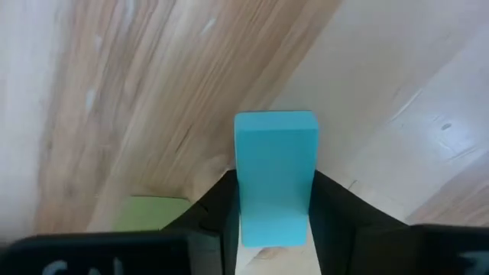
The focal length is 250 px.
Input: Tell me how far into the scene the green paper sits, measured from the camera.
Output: 10.9 centimetres
